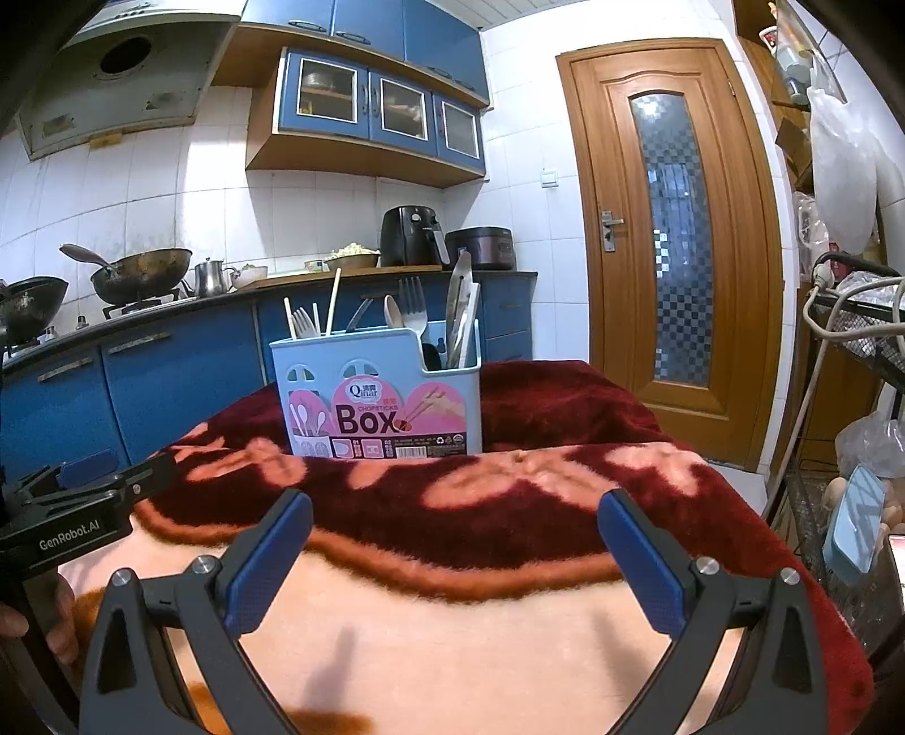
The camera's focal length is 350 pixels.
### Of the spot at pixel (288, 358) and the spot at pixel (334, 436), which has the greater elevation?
the spot at pixel (288, 358)

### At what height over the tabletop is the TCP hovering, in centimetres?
6.0cm

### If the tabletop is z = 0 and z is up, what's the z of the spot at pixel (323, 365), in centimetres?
8.1cm

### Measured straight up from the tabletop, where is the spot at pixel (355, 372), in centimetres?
7.3cm

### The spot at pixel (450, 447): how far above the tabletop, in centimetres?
0.0cm

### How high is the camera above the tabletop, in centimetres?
13.2cm

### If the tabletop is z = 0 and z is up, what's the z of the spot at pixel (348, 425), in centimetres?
2.8cm

